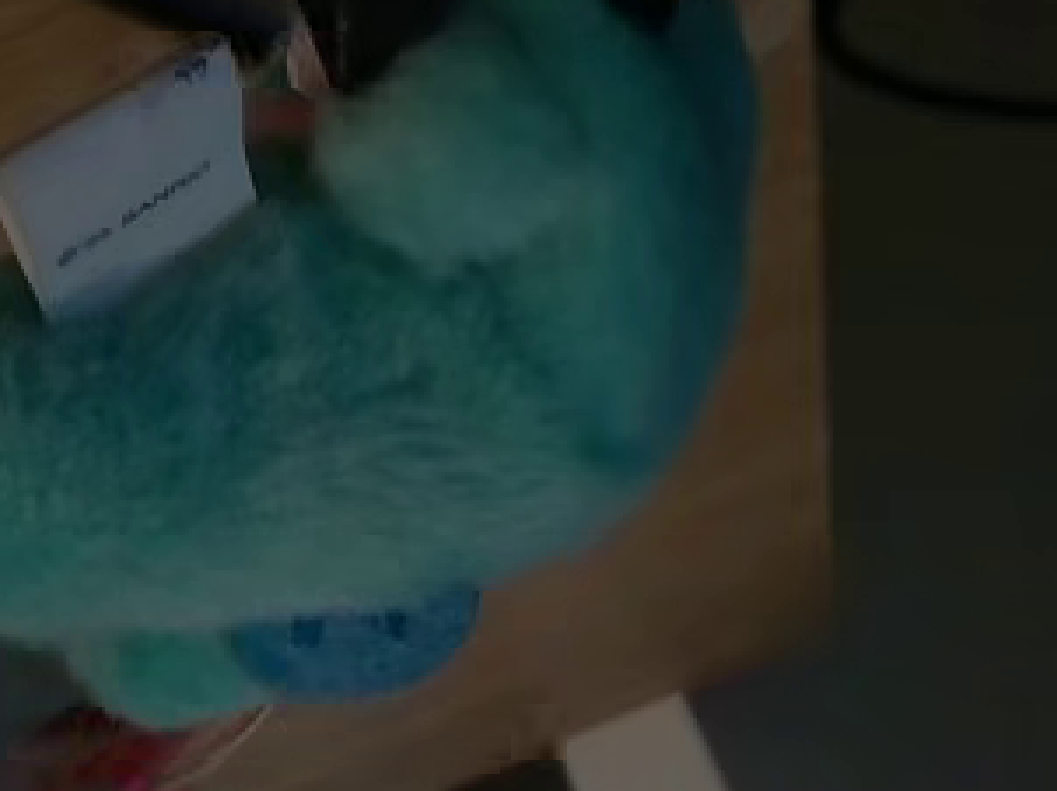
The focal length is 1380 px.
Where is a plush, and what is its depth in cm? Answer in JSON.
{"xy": [386, 397], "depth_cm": 9.0}
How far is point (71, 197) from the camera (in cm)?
9.1
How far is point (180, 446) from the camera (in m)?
0.093
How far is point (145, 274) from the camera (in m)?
0.095
